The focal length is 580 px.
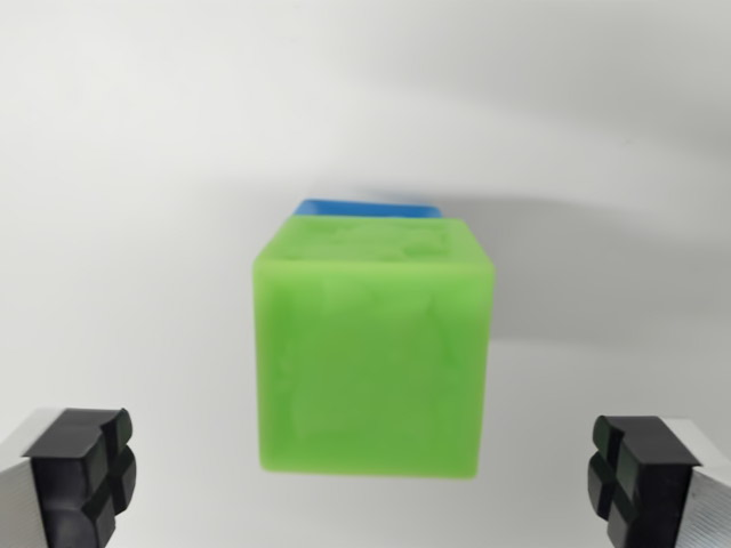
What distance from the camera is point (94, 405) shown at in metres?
0.26

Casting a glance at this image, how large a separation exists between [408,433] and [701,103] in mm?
172

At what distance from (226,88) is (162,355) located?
11.5cm

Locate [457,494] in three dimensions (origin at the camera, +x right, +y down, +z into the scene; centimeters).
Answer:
(3.8, 10.1, 26.7)

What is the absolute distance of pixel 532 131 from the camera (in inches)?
8.70

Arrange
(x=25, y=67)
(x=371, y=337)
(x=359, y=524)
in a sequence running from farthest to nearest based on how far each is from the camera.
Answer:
(x=359, y=524)
(x=25, y=67)
(x=371, y=337)

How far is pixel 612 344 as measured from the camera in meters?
0.25

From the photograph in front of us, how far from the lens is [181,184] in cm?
22.8

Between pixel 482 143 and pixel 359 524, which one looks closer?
pixel 482 143

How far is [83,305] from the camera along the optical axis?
243 mm

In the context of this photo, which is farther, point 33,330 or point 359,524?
point 359,524

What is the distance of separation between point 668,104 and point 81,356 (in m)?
0.26

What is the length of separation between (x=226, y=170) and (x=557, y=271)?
139mm

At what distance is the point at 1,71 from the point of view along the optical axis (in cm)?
21.6

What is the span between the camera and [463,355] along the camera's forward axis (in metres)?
0.13

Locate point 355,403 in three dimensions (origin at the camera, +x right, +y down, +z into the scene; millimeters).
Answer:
(-4, 30, 137)

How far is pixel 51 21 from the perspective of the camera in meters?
0.21

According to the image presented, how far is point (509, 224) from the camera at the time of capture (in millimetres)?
231

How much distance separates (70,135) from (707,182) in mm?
246

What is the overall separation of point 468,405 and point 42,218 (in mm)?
189

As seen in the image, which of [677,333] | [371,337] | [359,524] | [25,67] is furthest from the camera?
[359,524]

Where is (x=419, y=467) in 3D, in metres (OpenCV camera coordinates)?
(0.011, 0.047, 0.142)
